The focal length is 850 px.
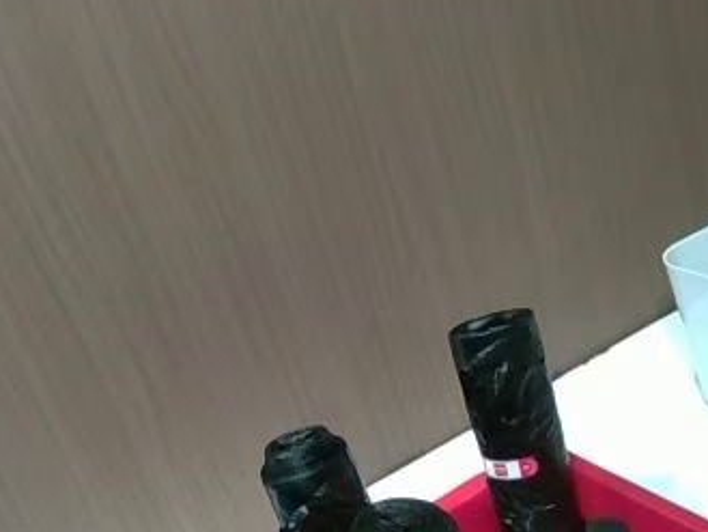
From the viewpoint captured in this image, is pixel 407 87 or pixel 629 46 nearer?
pixel 407 87

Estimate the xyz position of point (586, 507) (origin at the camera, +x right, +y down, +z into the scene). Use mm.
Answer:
(128, 133, 460)

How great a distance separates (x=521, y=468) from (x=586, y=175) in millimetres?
318

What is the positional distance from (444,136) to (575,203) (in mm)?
135

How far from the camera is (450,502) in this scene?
46.4 centimetres

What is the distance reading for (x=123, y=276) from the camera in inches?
21.15

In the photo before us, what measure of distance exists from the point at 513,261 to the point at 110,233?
306mm

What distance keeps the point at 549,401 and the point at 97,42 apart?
0.332m

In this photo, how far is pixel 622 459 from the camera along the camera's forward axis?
57.3cm

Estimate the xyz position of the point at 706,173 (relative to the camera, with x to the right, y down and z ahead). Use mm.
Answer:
(309, -81, 734)

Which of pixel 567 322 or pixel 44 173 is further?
pixel 567 322

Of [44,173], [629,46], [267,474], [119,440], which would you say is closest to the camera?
[267,474]

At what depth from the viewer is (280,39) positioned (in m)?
0.554

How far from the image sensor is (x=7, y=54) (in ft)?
1.603

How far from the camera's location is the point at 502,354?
42.1cm

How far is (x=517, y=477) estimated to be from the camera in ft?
1.424

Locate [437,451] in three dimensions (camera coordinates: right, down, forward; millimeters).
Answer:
(65, 144, 655)

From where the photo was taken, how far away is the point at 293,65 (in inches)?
22.08

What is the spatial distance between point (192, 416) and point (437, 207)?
229 mm

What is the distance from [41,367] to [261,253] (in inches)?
6.13

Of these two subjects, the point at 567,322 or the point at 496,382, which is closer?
the point at 496,382

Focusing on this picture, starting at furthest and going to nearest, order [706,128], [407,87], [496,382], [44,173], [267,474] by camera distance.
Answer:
1. [706,128]
2. [407,87]
3. [44,173]
4. [496,382]
5. [267,474]

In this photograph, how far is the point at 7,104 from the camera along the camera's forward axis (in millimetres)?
493
